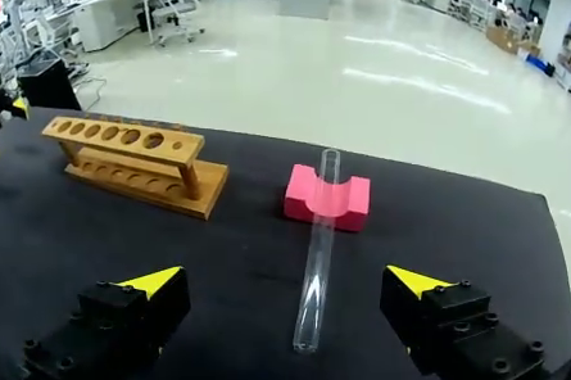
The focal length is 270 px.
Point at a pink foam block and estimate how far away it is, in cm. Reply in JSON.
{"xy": [344, 203], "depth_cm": 25.9}
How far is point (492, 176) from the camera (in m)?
1.525
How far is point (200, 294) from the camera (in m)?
0.216
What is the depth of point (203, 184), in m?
0.284
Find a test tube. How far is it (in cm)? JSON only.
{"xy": [316, 275], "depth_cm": 23.6}
